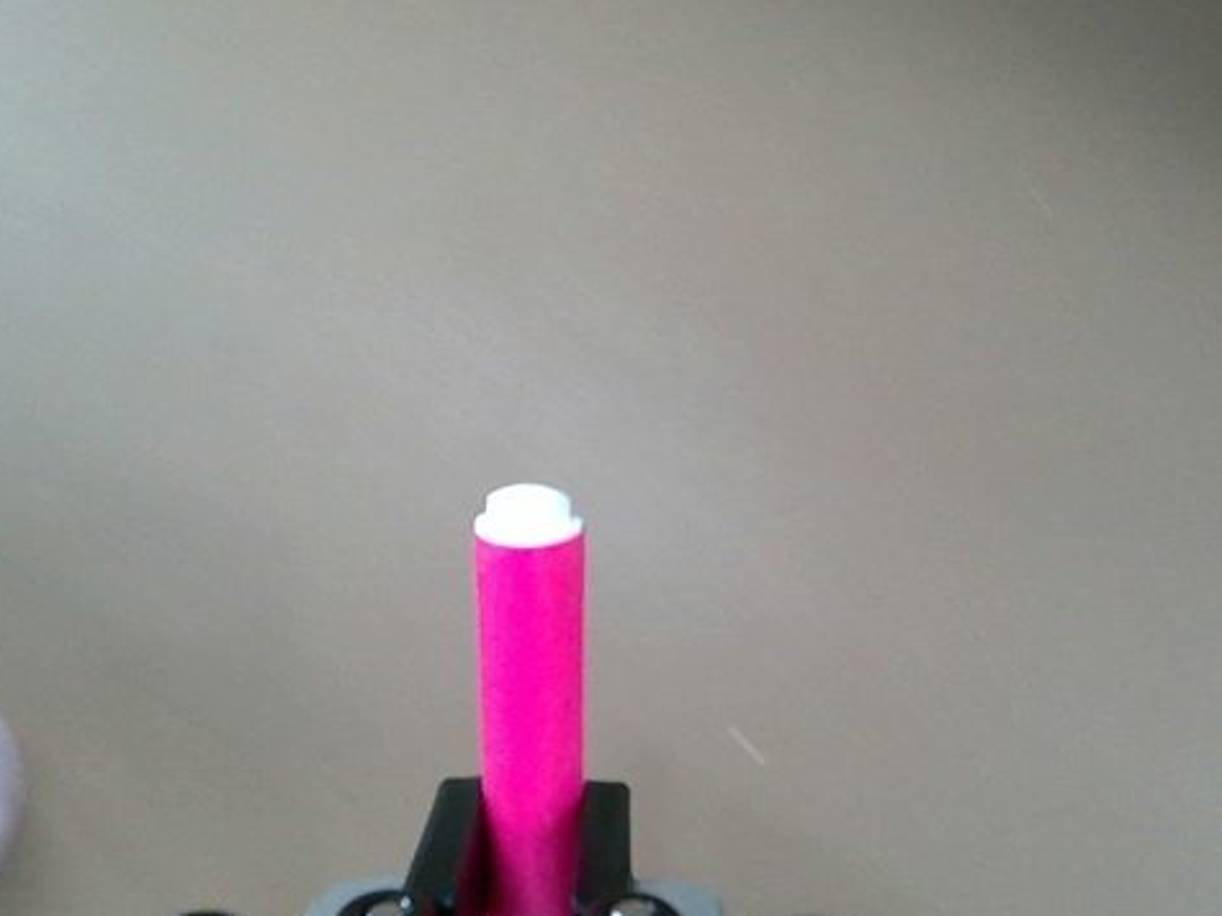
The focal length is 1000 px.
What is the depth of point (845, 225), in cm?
36.2
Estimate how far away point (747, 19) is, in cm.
38.4
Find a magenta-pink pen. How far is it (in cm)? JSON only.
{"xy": [528, 533], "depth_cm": 13.1}
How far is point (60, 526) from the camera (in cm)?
37.8
